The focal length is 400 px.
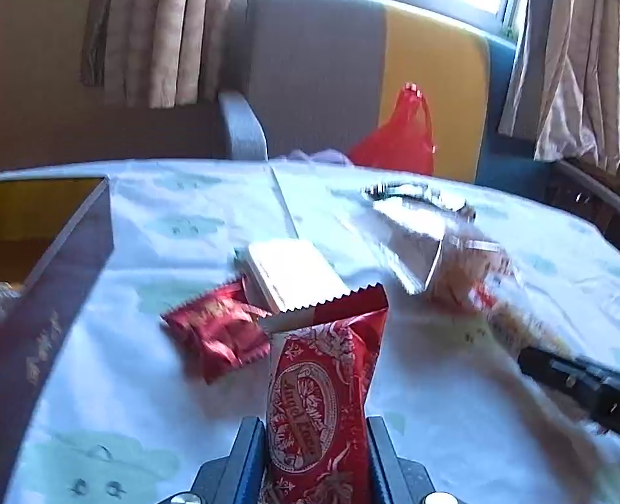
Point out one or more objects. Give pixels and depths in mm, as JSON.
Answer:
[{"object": "small red packet", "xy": [219, 334], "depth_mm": 178}, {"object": "red patterned snack packet", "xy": [319, 420], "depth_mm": 96}]

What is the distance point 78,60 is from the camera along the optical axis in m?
1.026

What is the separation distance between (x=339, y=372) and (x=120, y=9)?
3.709 ft

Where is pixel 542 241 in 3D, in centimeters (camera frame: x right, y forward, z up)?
(28.7, 43.0, 2.4)

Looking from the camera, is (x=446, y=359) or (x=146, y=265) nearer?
(x=446, y=359)

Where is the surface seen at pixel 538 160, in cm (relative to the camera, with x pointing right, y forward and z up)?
(82.9, 125.7, 37.0)

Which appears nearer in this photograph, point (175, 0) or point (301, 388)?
point (301, 388)

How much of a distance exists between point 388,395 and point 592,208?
5.251 feet

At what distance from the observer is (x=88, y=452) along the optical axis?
0.420 feet

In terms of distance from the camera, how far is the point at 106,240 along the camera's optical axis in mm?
245

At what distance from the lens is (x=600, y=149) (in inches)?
50.44

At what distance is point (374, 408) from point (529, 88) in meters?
1.342

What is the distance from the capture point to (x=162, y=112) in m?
1.190

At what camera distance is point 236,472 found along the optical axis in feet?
0.266

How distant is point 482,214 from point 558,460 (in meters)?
0.349

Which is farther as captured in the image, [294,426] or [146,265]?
[146,265]

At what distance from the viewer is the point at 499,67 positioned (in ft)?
3.672

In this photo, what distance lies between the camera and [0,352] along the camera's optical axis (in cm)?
10.8
